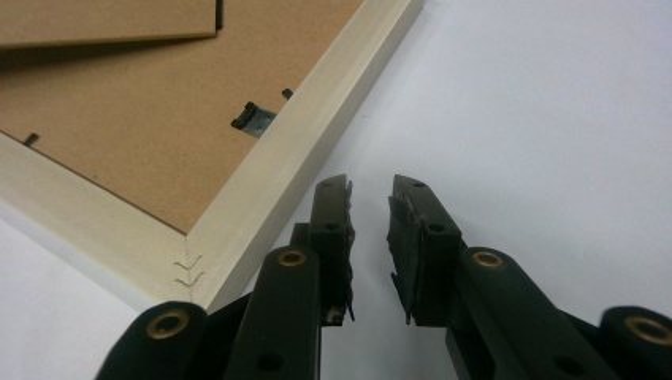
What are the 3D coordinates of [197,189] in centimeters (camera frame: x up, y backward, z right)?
(0.1, -13.9, -5.6)

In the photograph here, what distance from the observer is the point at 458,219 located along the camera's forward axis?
138 mm

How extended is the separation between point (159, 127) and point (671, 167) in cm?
22.0

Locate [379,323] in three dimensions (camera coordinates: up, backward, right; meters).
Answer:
(-0.048, -0.122, 0.016)

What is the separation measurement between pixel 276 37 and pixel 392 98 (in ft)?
0.226

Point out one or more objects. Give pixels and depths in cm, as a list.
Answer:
- clip (254, 119): 15.5 cm

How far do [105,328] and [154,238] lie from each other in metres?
0.040

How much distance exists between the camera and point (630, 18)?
0.183 metres

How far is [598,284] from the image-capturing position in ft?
0.401

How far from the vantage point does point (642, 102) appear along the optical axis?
0.514 feet

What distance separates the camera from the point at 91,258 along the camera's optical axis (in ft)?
0.400

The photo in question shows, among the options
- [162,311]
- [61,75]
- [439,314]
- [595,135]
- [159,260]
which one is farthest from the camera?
[61,75]

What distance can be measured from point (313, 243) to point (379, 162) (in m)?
0.084

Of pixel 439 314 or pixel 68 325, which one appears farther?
pixel 68 325

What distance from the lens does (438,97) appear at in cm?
16.8

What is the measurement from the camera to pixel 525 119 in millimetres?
158

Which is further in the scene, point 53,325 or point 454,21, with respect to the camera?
point 454,21

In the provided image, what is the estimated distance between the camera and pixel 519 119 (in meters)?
0.158
